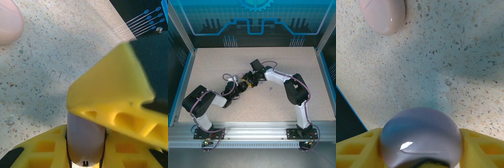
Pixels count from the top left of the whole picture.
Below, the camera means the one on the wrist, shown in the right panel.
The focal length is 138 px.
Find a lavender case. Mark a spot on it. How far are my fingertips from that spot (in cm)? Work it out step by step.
Where the fingertips would meet: pixel (421, 136), depth: about 9.3 cm
Lavender case: pixel (420, 134), depth: about 6.8 cm
Ahead = object depth - fingertip depth = 6.8 - 9.3 = -2.5 cm
Right of the fingertips: about -0.1 cm
Down from the fingertips: about -1.0 cm
Straight-line distance = sqrt(ahead^2 + right^2 + down^2) = sqrt((-2.5)^2 + (-0.1)^2 + (-1.0)^2) = 2.7 cm
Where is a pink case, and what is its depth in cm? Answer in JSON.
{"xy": [382, 14], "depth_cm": 11.5}
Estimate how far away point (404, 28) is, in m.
0.134
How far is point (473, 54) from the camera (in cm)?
10.4
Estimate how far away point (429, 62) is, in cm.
13.7
